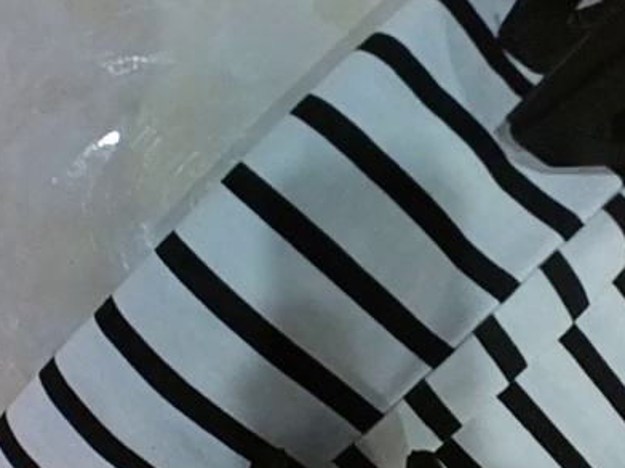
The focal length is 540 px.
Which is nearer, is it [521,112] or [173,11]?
[521,112]

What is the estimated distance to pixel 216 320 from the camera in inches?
3.89

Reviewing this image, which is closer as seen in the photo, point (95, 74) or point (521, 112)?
point (521, 112)

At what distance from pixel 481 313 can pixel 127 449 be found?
0.075 metres

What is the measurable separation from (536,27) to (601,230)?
0.144 feet

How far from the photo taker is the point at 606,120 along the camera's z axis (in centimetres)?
8.1

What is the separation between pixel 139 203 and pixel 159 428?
0.046 m

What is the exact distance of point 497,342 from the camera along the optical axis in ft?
0.335

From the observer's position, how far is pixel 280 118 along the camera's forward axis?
4.33 inches

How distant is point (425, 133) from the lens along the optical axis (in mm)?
101

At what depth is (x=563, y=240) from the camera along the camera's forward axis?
10.3 centimetres

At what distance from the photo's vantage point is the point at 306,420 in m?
0.100

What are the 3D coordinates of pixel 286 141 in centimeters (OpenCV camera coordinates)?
(-0.5, -1.7, 10.0)

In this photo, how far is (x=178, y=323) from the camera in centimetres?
9.9

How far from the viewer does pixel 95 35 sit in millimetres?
109

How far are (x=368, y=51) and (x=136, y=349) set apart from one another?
7.2 centimetres

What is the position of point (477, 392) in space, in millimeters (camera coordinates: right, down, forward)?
(32, 32, 102)

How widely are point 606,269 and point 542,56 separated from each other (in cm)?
4.7

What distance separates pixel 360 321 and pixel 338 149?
0.032m

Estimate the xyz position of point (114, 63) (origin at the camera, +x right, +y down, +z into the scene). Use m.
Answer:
(-0.044, -0.037, 0.109)
